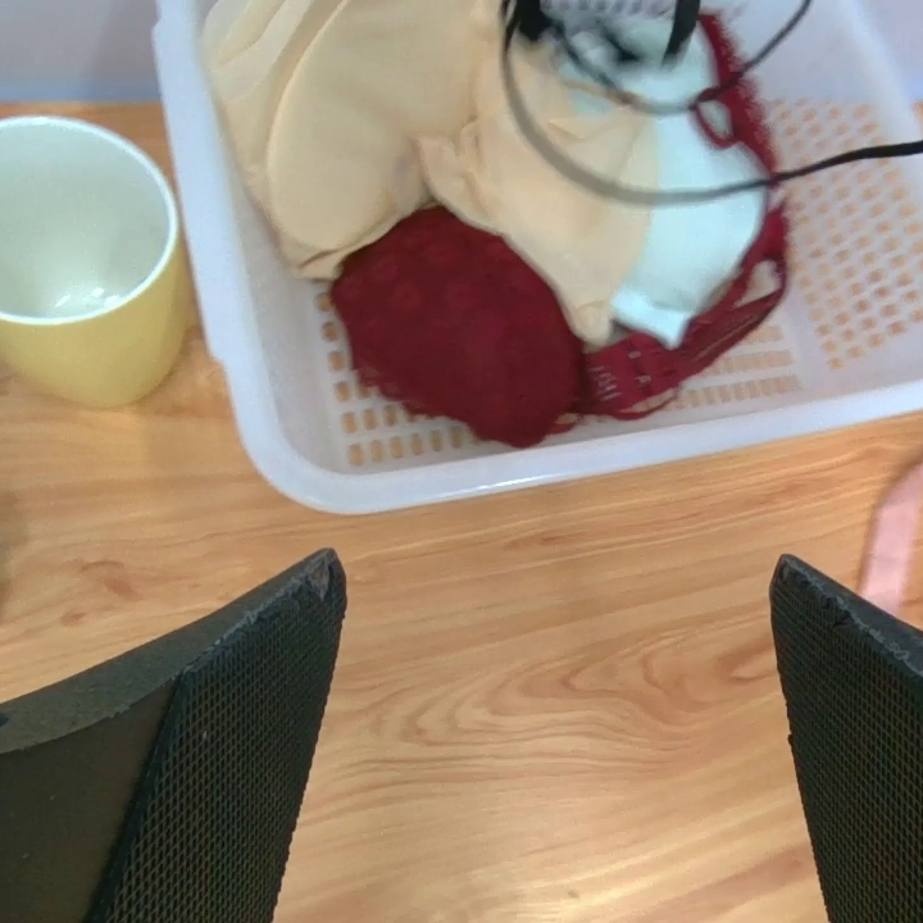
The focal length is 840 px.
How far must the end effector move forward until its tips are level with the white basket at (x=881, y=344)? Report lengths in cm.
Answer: 25.4 centimetres
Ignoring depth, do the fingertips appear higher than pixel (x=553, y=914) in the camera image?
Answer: yes
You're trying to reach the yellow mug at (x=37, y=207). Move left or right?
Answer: left
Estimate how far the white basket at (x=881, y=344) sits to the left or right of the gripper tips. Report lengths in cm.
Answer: right by 16.9 centimetres
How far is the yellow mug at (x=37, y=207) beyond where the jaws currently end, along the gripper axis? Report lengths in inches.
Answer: 7.7 inches
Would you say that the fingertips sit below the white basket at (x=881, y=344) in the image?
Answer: yes
